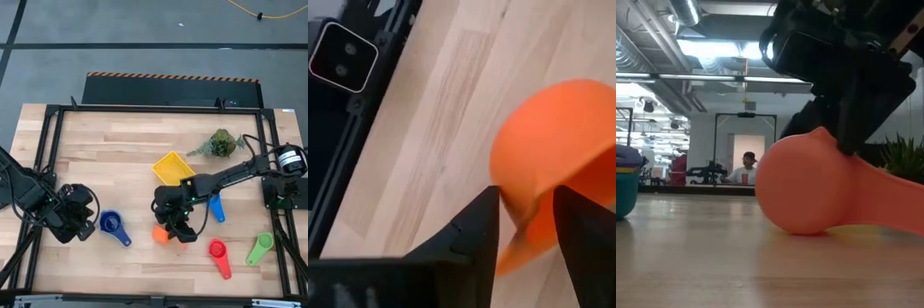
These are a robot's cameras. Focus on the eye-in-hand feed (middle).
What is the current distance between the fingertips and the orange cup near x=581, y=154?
~3.3 cm.

